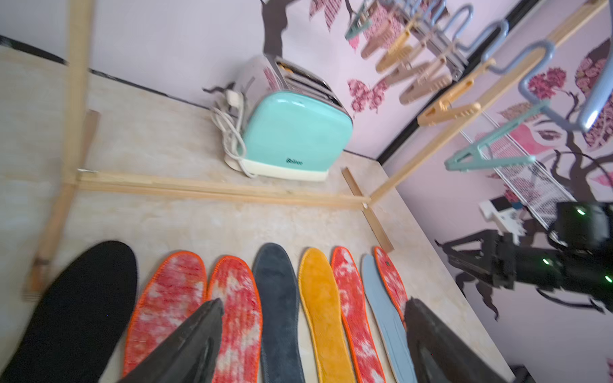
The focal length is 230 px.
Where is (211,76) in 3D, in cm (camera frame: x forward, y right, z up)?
(54.5, -23.1, 26.4)

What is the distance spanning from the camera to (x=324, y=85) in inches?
21.26

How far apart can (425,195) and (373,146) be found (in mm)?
278

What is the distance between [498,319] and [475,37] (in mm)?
825

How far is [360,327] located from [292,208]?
0.250 metres

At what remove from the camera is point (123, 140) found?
1.259 ft

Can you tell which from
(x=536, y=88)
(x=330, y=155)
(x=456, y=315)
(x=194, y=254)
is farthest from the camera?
(x=536, y=88)

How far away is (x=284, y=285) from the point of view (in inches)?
14.67

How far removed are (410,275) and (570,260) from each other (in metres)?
0.306

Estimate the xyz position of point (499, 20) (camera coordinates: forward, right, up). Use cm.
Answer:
(68.7, 61.1, 50.6)

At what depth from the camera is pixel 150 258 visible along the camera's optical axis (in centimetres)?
30.3

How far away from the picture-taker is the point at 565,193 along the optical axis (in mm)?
568

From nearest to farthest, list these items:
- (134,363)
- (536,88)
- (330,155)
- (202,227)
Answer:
(134,363) → (202,227) → (330,155) → (536,88)

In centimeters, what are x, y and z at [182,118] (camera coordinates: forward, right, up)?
(48.7, -26.8, 14.8)

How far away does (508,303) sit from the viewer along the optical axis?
0.652m

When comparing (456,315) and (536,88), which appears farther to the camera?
(536,88)

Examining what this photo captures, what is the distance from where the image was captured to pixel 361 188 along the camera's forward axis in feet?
2.419

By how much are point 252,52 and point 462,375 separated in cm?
62.1

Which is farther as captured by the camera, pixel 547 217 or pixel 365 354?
pixel 547 217

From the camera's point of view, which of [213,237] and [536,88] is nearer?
[213,237]

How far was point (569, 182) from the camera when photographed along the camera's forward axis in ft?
1.849

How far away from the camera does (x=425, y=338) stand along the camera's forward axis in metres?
0.079

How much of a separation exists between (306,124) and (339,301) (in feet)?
1.044
